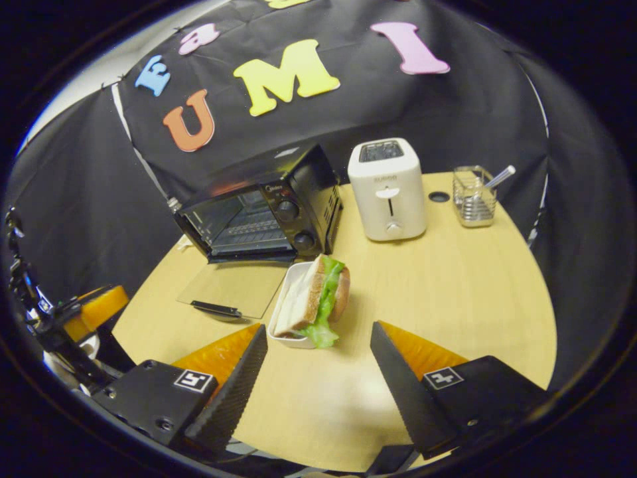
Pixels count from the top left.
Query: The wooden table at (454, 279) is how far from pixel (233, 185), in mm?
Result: 398 mm
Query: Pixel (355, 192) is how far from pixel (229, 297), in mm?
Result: 333 mm
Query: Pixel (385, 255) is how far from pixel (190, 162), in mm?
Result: 989 mm
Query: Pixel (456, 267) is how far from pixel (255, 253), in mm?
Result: 374 mm
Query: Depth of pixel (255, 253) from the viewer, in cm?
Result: 42.7 cm
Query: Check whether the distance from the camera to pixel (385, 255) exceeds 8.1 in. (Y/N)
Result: Y
